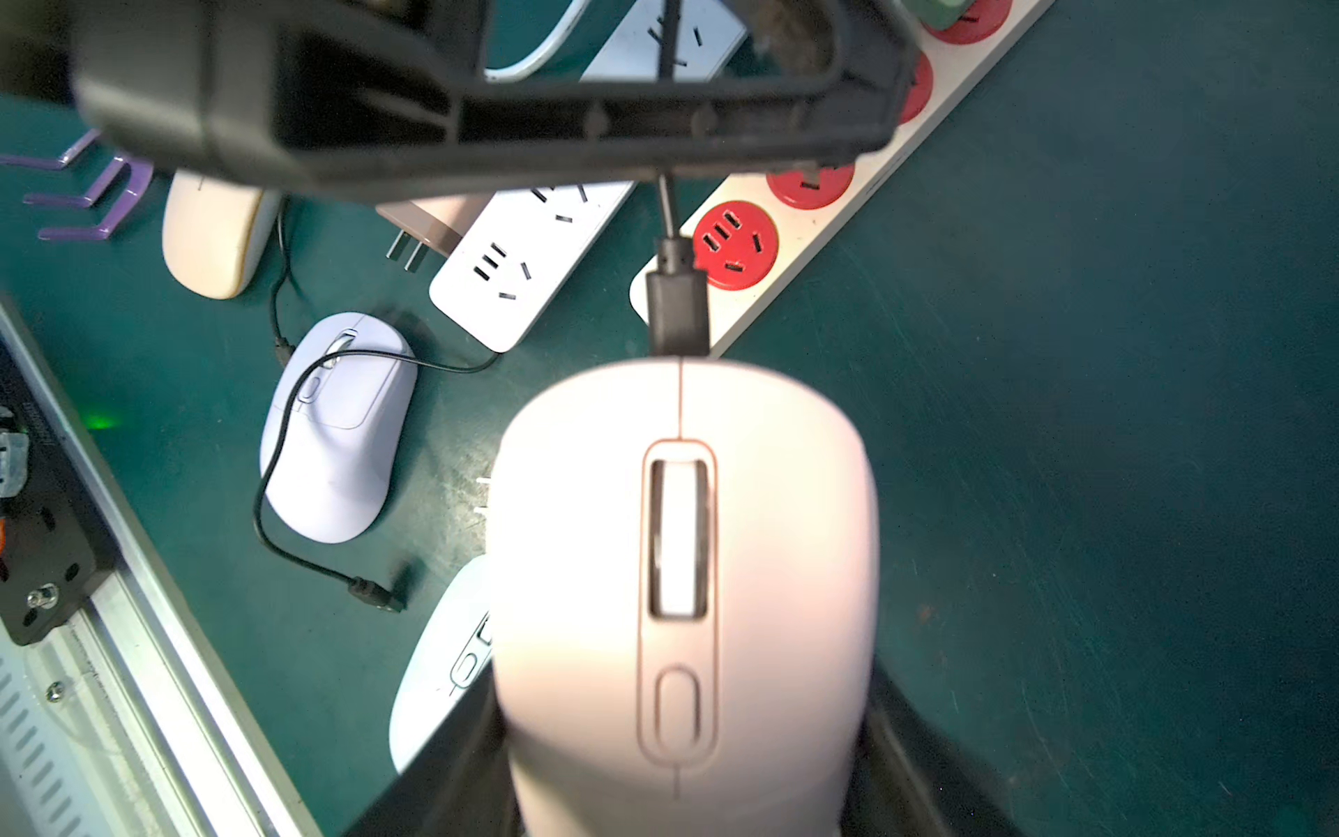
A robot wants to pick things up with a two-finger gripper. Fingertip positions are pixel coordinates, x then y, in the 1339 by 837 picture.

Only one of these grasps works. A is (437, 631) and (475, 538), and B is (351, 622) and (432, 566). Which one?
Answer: B

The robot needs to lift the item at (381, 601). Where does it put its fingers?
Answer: [[353, 605], [376, 541]]

